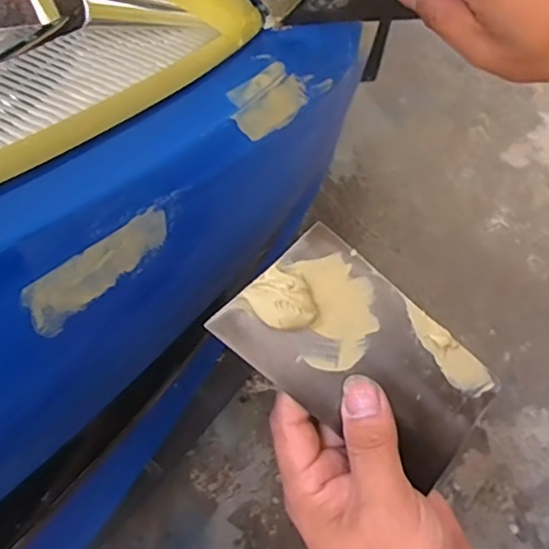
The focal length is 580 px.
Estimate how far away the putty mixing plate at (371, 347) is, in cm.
27.5
